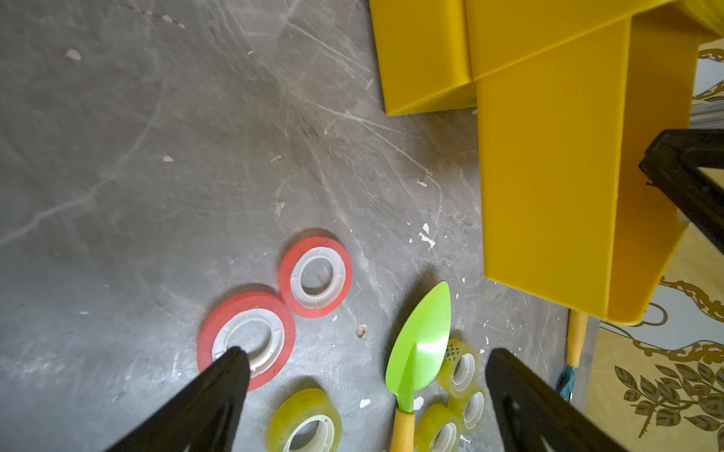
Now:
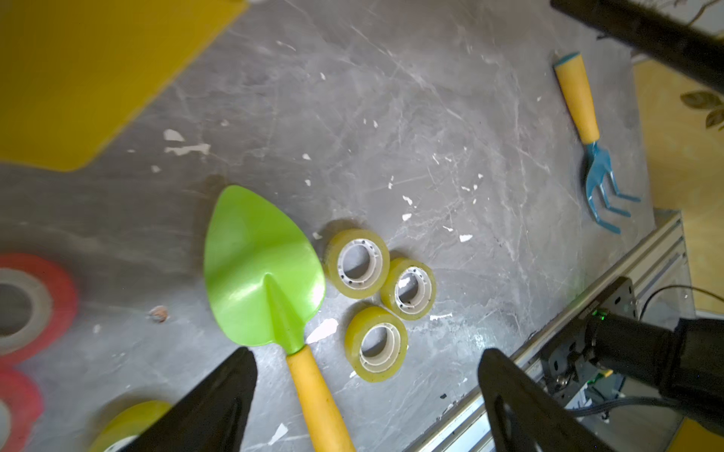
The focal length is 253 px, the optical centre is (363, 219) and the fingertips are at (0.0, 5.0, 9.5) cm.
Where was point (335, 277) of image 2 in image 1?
[446, 372]
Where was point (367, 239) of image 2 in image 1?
[471, 354]
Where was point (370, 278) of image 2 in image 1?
[462, 384]
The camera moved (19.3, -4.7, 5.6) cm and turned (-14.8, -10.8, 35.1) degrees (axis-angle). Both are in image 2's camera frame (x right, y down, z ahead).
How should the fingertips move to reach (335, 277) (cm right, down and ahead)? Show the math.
In image 1: (446, 372)
Lens distortion: small
Without the rotation = (446, 372) rotated by (14.8, 10.8, -35.1) degrees = (548, 220)
Disparity in x = 548 - 335 = 213 px
Pixels from centre = 548 - 363 = 185 px
Depth = (focal length * move right - pixels from centre * move ahead) / disparity = (253 * 19.3 - 185 * 5.6) / 213 = (4882.9 - 1036) / 213 = 3846.9 / 213 = 18.1 cm
Right of the camera ≈ -2.0 cm
Down from the camera ≈ 3.9 cm
From the fingertips = (right, down, depth) - fingertips = (-2.0, 3.9, 18.1) - (0.0, 5.0, 9.5) = (-2.0, -1.1, 8.6) cm
Between the fingers? no
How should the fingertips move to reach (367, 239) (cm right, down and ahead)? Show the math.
In image 1: (471, 354)
Lens distortion: small
Without the rotation = (471, 354) rotated by (14.8, 10.8, -35.1) degrees = (566, 191)
Disparity in x = 566 - 367 = 199 px
Pixels from centre = 566 - 363 = 203 px
Depth = (focal length * move right - pixels from centre * move ahead) / disparity = (253 * 19.3 - 203 * 5.6) / 199 = (4882.9 - 1136.8) / 199 = 3746.1 / 199 = 18.8 cm
Right of the camera = (x - centre x) * depth / focal length = (367 - 363) * 18.8 / 253 = 0.3 cm
Down from the camera = (y - centre y) * depth / focal length = (239 - 219) * 18.8 / 253 = 1.5 cm
From the fingertips = (right, down, depth) - fingertips = (0.3, 1.5, 18.8) - (0.0, 5.0, 9.5) = (0.3, -3.5, 9.3) cm
Between the fingers? no
